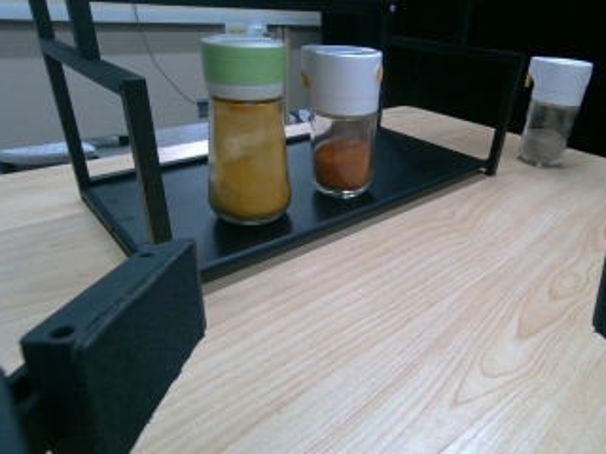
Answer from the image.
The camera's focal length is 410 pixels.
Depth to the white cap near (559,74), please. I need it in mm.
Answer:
510 millimetres.
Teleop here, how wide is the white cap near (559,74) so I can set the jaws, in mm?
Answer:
Looks like 68 millimetres.
